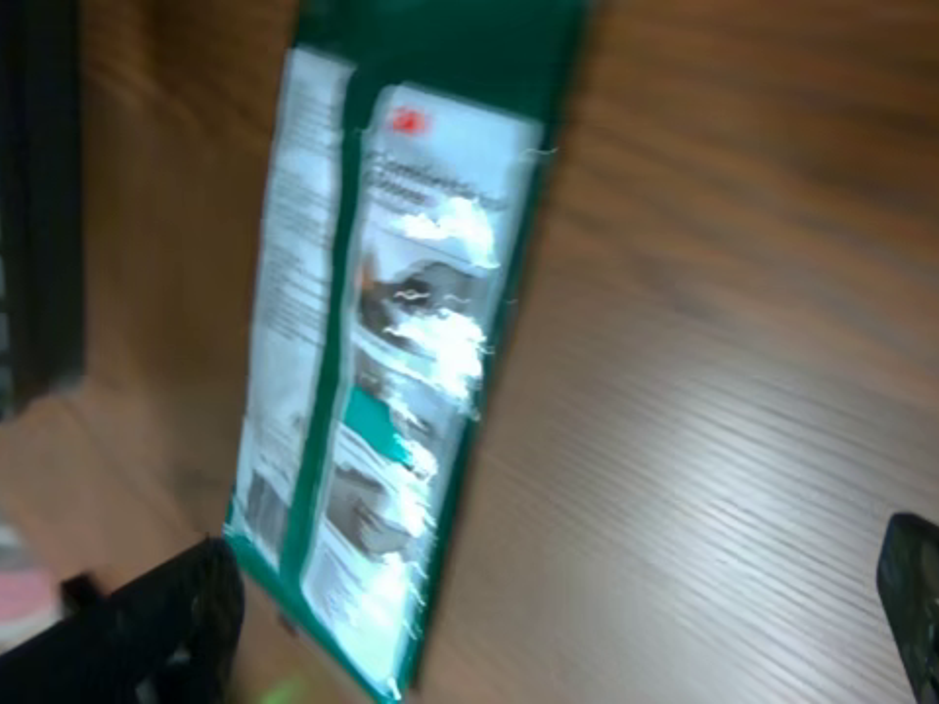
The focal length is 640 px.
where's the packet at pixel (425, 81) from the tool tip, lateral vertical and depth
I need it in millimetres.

Left 40 mm, up 65 mm, forward 155 mm

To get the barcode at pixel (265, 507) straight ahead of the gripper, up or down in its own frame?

Down

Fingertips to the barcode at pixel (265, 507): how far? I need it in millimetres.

255 mm

